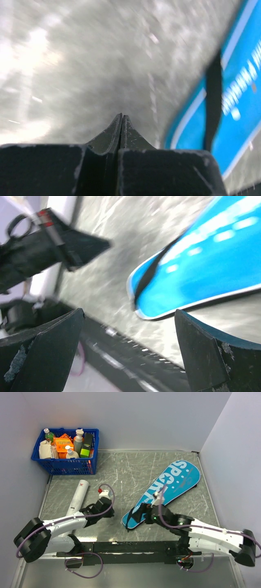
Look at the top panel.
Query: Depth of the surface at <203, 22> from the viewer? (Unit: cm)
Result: 20.6 centimeters
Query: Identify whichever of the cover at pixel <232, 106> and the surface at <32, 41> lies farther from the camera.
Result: The cover at pixel <232, 106>
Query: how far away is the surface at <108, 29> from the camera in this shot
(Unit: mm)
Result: 169 millimeters
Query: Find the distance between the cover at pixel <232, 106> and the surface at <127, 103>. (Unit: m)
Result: 0.123 meters
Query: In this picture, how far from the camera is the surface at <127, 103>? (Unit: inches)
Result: 7.3 inches
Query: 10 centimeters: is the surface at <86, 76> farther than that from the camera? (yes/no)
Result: Yes
